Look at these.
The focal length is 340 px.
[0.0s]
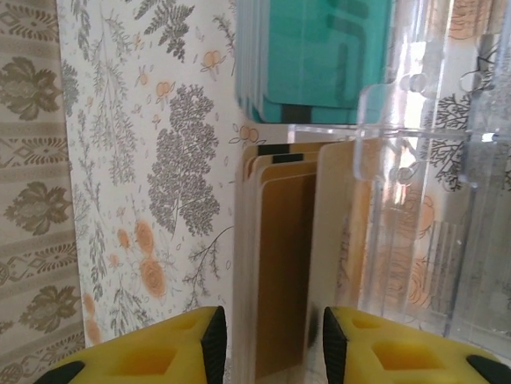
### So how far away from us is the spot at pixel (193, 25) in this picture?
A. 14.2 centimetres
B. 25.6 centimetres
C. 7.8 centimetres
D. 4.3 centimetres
B.

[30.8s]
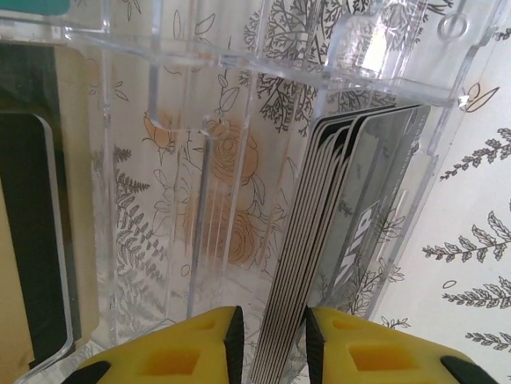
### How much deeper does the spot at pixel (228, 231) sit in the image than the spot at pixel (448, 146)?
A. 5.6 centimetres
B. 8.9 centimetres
A.

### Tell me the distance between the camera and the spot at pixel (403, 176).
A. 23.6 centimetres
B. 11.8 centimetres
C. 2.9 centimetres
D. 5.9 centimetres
B.

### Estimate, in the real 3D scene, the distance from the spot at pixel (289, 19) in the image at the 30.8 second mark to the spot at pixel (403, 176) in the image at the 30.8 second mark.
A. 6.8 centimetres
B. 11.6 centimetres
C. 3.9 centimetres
A.

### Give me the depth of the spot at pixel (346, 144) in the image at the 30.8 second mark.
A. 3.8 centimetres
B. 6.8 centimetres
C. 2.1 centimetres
B.

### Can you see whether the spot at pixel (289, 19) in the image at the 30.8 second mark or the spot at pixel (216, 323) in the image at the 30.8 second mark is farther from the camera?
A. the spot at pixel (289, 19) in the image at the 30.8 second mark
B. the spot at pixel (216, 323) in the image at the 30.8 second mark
A.

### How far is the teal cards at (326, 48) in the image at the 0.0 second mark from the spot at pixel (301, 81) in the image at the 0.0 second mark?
1.3 centimetres.

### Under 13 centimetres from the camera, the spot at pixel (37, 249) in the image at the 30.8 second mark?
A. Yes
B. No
A.

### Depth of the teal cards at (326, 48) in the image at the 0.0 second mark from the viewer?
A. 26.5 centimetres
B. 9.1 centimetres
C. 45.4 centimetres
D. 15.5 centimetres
B.

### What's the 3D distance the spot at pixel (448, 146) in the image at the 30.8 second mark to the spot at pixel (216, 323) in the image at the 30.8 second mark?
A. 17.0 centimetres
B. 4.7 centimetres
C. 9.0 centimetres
C.

